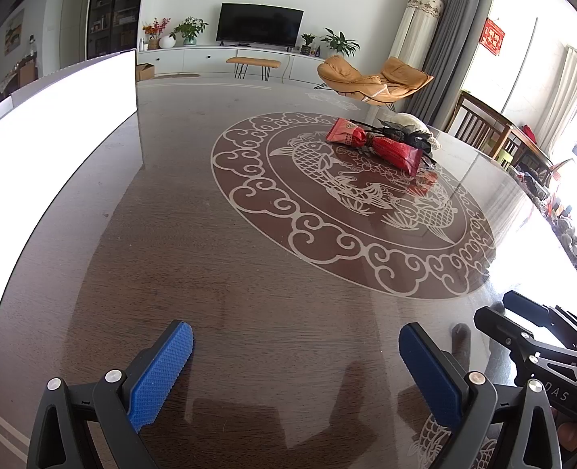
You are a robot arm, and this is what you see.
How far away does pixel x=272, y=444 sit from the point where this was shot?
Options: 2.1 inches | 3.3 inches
3.3 inches
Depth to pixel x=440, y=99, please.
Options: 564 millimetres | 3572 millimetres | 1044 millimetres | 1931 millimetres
1931 millimetres
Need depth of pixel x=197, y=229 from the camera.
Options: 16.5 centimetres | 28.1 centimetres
16.5 centimetres
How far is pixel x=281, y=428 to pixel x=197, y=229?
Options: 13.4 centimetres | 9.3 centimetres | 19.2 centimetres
13.4 centimetres
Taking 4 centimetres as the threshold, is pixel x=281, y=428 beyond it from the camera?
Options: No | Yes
Yes
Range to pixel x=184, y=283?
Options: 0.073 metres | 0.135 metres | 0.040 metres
0.135 metres
